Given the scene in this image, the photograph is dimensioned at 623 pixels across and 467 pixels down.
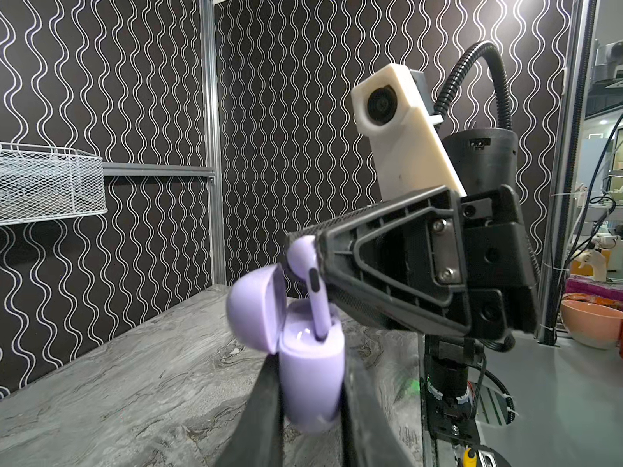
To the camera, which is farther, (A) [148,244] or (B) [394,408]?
(A) [148,244]

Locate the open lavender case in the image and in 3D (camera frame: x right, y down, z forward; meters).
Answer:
(307, 376), at (-0.001, 0.037, 0.074)

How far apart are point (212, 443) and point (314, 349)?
0.45 m

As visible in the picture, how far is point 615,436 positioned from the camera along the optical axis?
41.8 cm

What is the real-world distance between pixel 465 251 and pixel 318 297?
0.09 meters

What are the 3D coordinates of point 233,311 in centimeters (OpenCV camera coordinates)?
(-2.4, 2.2, 8.2)

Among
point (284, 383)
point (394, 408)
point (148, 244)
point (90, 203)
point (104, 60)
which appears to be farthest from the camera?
point (148, 244)

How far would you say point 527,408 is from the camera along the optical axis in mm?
466

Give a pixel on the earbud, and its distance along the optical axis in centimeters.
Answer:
(316, 308), 8.3 centimeters

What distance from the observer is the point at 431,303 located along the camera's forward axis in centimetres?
11.6

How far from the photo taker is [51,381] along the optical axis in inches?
20.98

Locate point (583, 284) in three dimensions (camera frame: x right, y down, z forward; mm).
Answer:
(770, 133, 735)

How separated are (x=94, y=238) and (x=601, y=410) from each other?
42.58 inches

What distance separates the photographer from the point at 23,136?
1.681 feet

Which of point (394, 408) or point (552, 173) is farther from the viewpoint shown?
point (552, 173)

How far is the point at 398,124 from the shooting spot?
5.85 inches

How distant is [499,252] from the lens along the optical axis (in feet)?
0.40

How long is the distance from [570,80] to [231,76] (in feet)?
3.08

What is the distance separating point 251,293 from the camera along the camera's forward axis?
0.267 ft
